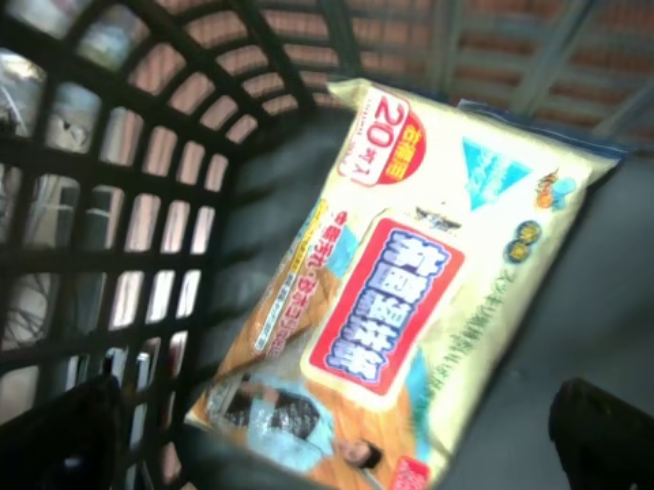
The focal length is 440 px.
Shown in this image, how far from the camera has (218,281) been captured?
0.252 m

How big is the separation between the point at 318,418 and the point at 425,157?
5.17 inches

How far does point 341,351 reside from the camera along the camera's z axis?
208mm

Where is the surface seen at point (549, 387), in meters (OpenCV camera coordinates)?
(0.111, 0.071, 0.217)

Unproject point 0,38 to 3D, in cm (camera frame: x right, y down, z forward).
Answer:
(-8.8, -5.6, 12.0)

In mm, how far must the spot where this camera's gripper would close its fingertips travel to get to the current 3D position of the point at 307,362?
118

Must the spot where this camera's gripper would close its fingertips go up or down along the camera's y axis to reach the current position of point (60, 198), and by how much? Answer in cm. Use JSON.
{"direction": "up", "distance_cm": 5.0}

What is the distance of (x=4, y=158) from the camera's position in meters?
0.128

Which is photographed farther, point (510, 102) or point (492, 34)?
point (510, 102)

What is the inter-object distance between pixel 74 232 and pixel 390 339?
13.7 centimetres

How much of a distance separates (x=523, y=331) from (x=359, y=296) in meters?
0.090

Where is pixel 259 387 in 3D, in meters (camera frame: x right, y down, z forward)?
(-0.033, 0.069, 0.215)

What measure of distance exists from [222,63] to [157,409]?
0.174 m

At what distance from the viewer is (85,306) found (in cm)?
17.1

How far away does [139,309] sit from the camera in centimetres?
20.1

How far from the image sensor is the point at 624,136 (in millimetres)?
190

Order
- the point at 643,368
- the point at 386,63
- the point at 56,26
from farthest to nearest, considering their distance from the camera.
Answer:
the point at 643,368 → the point at 386,63 → the point at 56,26

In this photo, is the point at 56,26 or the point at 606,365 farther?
the point at 606,365

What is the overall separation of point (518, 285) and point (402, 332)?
2.20 inches

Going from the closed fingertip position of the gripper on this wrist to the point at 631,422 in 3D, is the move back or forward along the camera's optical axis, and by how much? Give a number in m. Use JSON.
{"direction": "back", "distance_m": 0.024}

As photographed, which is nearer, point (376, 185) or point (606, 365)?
point (376, 185)

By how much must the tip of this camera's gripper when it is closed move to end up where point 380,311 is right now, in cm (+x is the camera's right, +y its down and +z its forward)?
(2.4, -0.4, 10.6)

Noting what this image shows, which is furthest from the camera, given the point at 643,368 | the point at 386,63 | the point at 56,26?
the point at 643,368

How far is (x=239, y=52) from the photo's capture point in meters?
0.188

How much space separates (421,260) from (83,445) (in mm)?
143

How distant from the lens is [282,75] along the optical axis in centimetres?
21.0

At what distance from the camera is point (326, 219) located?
0.188 m
